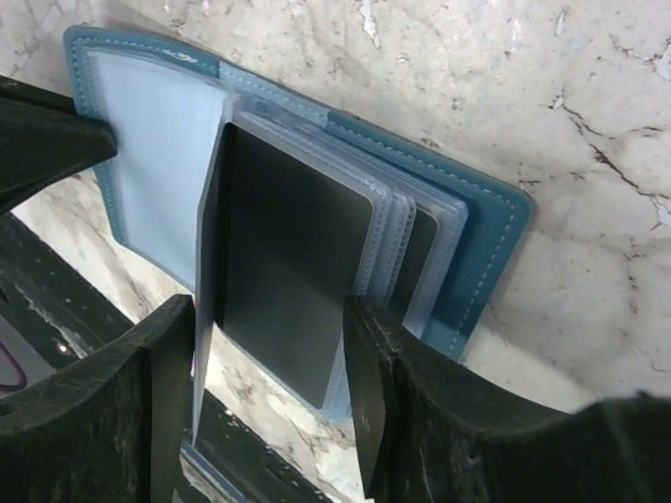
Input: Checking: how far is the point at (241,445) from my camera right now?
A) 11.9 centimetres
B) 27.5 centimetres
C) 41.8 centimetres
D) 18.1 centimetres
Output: B
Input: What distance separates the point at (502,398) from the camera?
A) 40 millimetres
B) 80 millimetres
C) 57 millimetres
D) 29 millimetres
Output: B
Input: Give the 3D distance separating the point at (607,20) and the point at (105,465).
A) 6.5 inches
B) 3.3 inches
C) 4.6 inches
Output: C
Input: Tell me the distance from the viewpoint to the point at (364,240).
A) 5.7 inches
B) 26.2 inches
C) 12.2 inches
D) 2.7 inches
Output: A
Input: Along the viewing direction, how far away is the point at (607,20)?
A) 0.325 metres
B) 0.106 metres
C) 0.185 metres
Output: B
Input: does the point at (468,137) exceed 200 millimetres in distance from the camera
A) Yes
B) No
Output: B
